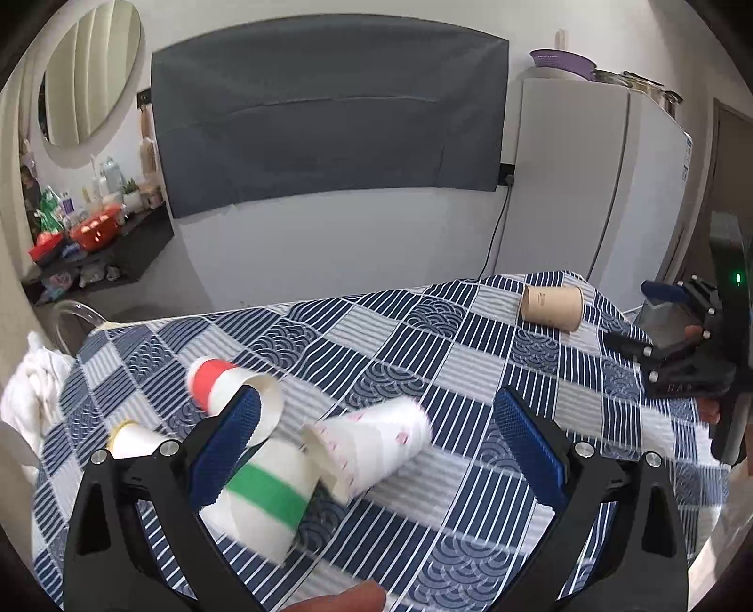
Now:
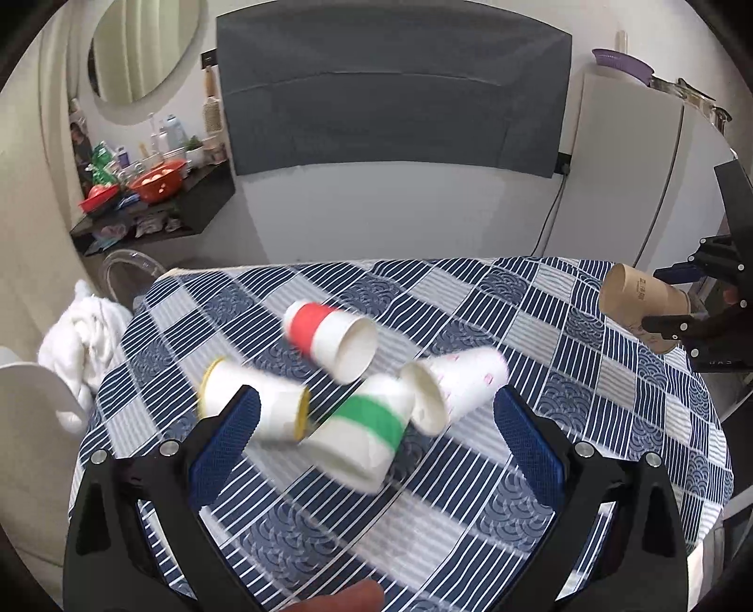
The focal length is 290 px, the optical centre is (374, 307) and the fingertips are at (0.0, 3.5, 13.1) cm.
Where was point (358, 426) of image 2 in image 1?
[249, 503]
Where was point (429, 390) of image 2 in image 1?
[327, 457]
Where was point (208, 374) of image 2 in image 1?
[113, 438]
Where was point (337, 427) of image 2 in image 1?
[227, 503]
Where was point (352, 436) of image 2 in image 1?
[244, 514]
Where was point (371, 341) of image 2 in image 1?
[276, 397]
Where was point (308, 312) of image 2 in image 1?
[206, 371]
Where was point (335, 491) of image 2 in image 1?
[249, 559]
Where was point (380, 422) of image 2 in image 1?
[274, 498]
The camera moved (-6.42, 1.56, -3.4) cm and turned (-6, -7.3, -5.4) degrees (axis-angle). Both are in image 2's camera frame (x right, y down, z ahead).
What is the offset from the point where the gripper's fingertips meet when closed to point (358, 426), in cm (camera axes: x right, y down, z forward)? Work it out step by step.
Same point in image 1: (249, 503)
Lens distortion: too large to triangulate
Estimated depth ≈ 20.1 cm
Right of the camera ≈ -1.2 cm
Down from the camera ≈ 8.8 cm
From the fingertips = (right, down, depth) - fingertips = (-1.2, 8.8, 20.1) - (0.0, 3.5, 13.1) = (-1.2, 5.3, 7.0) cm
Is that point where the fingertips would close? no
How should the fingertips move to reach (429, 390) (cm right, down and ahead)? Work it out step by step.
Same point in image 1: (327, 457)
Lens distortion: too large to triangulate
Estimated depth ≈ 23.8 cm
Right of the camera ≈ 4.7 cm
Down from the camera ≈ 7.1 cm
From the fingertips = (right, down, depth) - fingertips = (4.7, 7.1, 23.8) - (0.0, 3.5, 13.1) = (4.7, 3.6, 10.7) cm
Is that point where the fingertips would close? no
